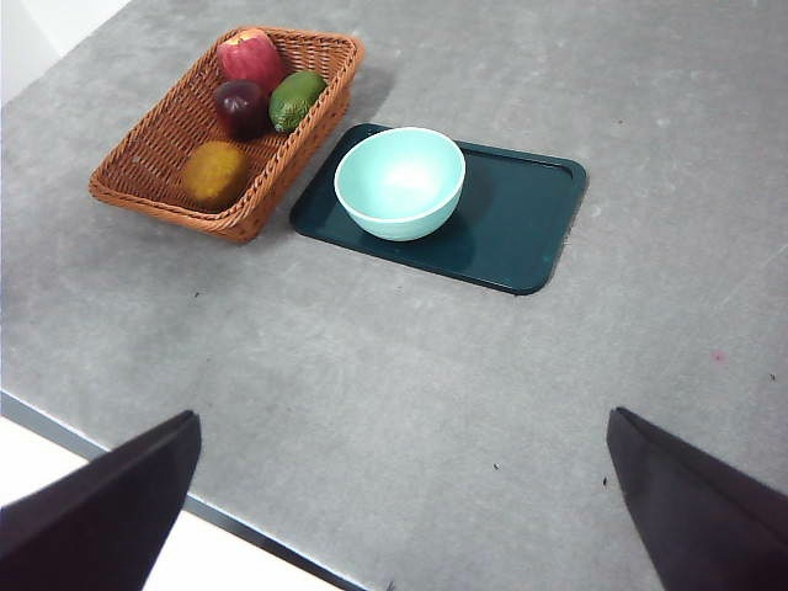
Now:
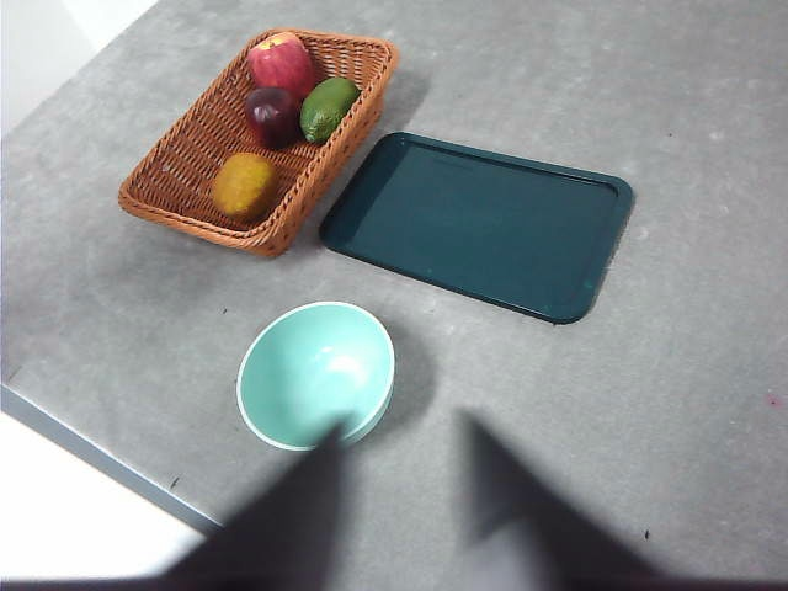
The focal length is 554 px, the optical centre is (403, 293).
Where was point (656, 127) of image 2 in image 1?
[607, 115]
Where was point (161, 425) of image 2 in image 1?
[134, 404]
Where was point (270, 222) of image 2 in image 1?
[240, 204]
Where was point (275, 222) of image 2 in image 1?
[245, 204]
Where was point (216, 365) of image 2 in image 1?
[188, 345]
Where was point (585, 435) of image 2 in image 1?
[546, 394]
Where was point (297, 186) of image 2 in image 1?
[267, 171]
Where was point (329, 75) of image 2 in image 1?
[297, 70]
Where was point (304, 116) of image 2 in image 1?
[273, 107]
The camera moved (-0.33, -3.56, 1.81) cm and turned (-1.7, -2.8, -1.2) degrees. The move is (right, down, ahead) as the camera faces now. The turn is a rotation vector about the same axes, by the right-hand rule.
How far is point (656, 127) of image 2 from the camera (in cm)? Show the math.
In image 1: (607, 115)
Lens distortion: small
Corrected for the turn = (607, 115) rotated by (1.7, 2.8, 1.2) degrees = (645, 98)
Disparity in y = 98 - 127 = -29 px
Pixels from centre = 98 - 293 = -195 px
Depth = (focal length * move down - pixels from centre * move ahead) / disparity = (554 * (-3.56) - (-195) * 1.81) / (-29) = (-1972.24 - (-352.95)) / (-29) = -1619.29 / (-29) = 55.8 cm
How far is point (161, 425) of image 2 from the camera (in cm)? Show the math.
In image 1: (134, 404)
Lens distortion: small
Corrected for the turn = (134, 404) rotated by (1.7, 2.8, 1.2) degrees = (166, 380)
Disparity in y = 380 - 425 = -45 px
Pixels from centre = 380 - 293 = 87 px
Depth = (focal length * move down - pixels from centre * move ahead) / disparity = (554 * (-3.56) - 87 * 1.81) / (-45) = (-1972.24 - 157.47) / (-45) = -2129.71 / (-45) = 47.3 cm
